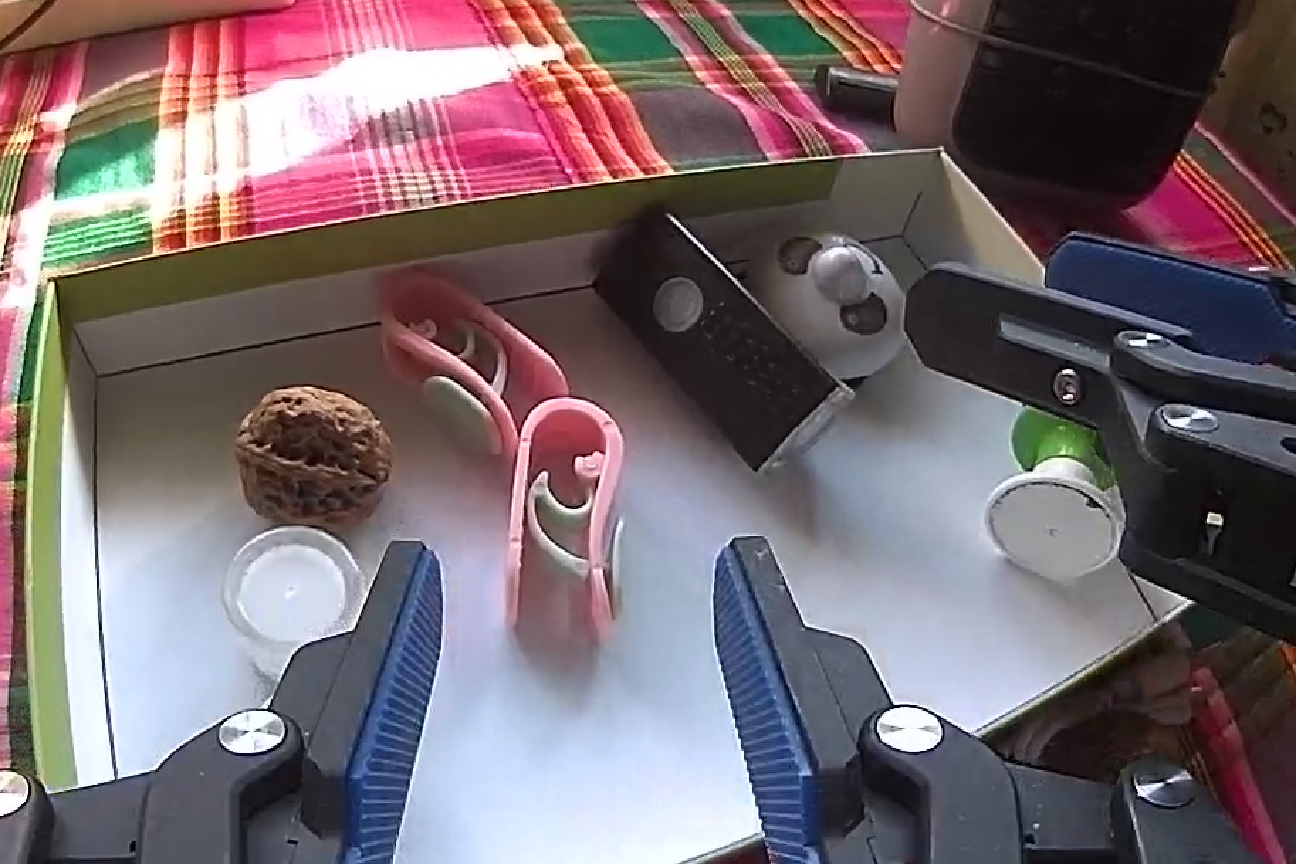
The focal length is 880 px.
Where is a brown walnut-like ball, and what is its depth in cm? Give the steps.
Position in the image: (308, 450)
Edges: (305, 524), (320, 387)
Size in pixels = √((320 − 305)² + (524 − 387)²) = 138 px
Real size ≈ 2.7 cm
Distance = focal length × real size ÷ size in pixels = 880 × 2.7 ÷ 138 = 17.2 cm
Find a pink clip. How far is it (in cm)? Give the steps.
Position in the image: (569, 450)
Edges: (560, 615), (568, 399)
Size in pixels = √((568 − 560)² + (615 − 399)²) = 216 px
Real size ≈ 4.5 cm
Distance = focal length × real size ÷ size in pixels = 880 × 4.5 ÷ 216 = 18.3 cm
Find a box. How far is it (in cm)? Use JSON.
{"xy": [569, 776], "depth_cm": 14.9}
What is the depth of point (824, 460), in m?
0.202
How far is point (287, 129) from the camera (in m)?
0.266
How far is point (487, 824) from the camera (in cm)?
14.1
